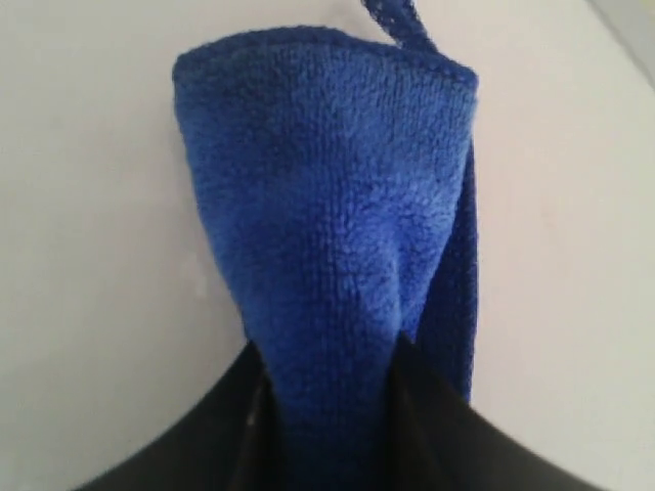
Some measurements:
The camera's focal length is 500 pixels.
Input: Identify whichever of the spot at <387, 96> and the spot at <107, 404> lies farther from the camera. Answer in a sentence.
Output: Of the two, the spot at <387, 96> and the spot at <107, 404>, the farther is the spot at <107, 404>.
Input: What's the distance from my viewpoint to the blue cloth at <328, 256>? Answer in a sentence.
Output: The depth at the blue cloth at <328, 256> is 9.1 cm.
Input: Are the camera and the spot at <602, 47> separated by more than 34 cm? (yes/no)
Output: no
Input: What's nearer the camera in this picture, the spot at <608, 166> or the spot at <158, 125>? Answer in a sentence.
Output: Between the spot at <608, 166> and the spot at <158, 125>, the one that comes first in depth is the spot at <158, 125>.
